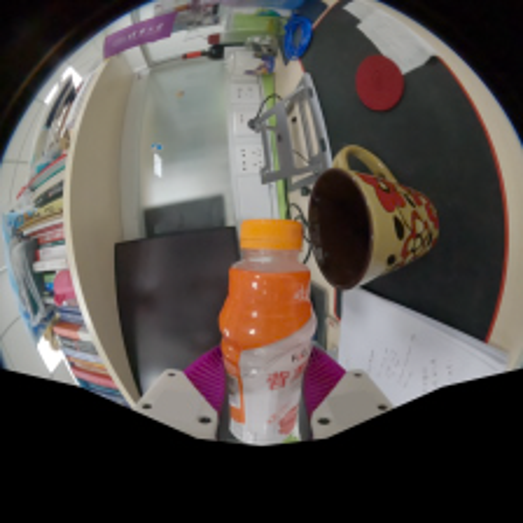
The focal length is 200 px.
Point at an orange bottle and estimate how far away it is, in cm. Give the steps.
Location: (267, 321)
Edges: (222, 331), (311, 331)
Size in the image = 311 - 222 = 89 px
Actual size ~ 4.5 cm
Depth = focal length * actual size / size in the image = 200 * 4.5 / 89 = 10.1 cm
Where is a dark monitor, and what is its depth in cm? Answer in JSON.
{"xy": [171, 290], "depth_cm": 43.2}
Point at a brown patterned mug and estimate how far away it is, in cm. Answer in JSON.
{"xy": [363, 227], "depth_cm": 17.6}
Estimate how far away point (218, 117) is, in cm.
47.5
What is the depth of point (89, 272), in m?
0.297
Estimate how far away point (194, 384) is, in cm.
8.5
